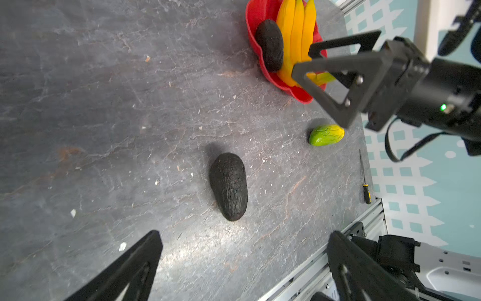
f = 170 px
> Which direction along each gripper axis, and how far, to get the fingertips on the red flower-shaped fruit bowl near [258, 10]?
Right by 3.6 centimeters; up by 16.3 centimeters; forward by 35.2 centimeters
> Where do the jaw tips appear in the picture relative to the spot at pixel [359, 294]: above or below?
Above
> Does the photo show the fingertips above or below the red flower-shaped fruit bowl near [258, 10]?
Below
